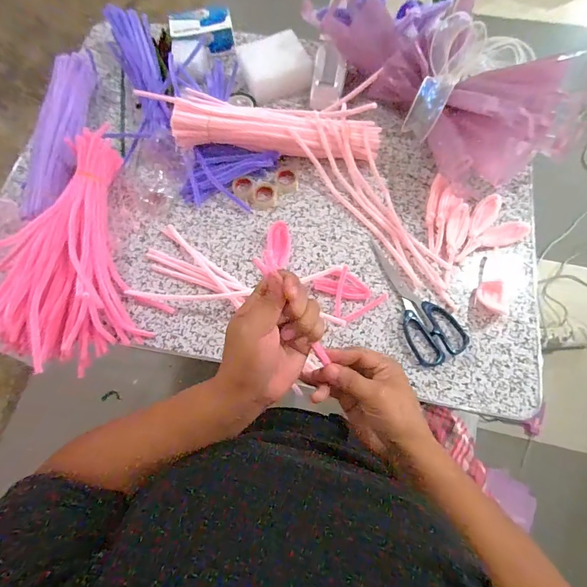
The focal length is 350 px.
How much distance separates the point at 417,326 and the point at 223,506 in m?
0.303

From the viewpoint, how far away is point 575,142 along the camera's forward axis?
1.380 meters

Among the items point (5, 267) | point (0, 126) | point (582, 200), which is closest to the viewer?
point (5, 267)

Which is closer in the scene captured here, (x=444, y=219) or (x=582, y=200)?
(x=444, y=219)

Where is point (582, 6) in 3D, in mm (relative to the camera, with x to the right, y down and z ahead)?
(1469, -1457, 1798)

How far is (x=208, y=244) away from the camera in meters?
0.504

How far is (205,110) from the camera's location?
492mm

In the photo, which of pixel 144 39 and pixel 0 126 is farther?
pixel 0 126

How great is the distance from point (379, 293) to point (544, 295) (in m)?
0.986

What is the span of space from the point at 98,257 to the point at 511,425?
1139 millimetres

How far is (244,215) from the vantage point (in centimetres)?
52.1

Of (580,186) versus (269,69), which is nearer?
(269,69)

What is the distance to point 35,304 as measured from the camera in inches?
16.56

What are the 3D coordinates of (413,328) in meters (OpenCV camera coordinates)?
(0.156, 0.045, 0.459)

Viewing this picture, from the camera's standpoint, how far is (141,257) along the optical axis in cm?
50.2

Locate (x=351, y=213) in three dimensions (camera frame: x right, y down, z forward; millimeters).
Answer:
(85, -117, 518)

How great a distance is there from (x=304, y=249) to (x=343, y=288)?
3.21 inches

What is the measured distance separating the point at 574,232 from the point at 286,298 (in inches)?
54.14

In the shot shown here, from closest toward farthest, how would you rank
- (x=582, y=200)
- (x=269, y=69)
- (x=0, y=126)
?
(x=269, y=69) → (x=582, y=200) → (x=0, y=126)

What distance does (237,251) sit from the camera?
1.655 ft

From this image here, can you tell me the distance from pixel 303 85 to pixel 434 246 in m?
0.342

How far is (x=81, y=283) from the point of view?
0.437m

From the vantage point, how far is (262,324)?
0.305 metres
